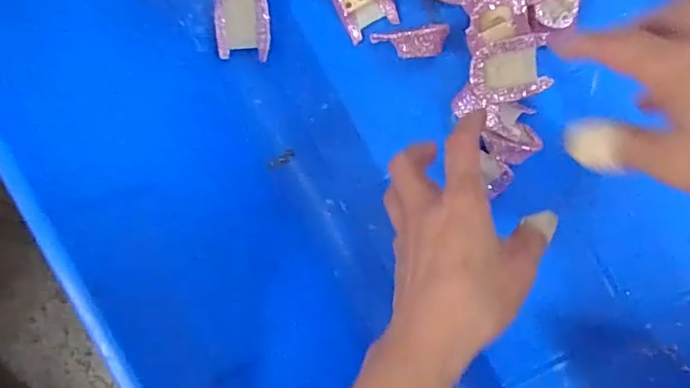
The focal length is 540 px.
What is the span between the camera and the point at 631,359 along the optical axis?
377 mm

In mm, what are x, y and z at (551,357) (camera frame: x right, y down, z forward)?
(157, 124, 396)

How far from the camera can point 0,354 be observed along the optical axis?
3.364ft

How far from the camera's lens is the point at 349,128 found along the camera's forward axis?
1.382ft

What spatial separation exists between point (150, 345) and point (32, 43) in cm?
19.2

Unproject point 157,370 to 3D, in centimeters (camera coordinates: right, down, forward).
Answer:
(-9.4, 9.0, 28.2)

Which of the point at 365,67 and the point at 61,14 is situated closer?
the point at 61,14

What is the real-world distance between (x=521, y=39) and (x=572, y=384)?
25.1 centimetres

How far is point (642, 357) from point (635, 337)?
0.01m

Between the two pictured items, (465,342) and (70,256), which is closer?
(465,342)

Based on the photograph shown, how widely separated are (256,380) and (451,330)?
0.468ft

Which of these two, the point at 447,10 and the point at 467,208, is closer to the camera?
the point at 467,208

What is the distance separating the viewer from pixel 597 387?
38.0 centimetres

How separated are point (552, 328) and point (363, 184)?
18.1 centimetres

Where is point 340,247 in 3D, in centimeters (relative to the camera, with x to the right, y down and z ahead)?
(-0.2, 3.9, 39.8)

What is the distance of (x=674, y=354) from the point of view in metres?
0.37

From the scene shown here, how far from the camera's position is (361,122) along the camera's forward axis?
42.1 centimetres

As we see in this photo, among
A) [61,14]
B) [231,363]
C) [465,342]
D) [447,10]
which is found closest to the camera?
[465,342]

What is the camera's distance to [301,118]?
421mm

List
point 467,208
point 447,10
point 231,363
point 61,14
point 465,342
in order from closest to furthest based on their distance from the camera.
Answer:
point 465,342, point 467,208, point 231,363, point 61,14, point 447,10

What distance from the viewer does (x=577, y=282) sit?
15.54 inches

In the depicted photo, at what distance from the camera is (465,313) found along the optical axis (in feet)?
0.78

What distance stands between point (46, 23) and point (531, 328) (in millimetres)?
387
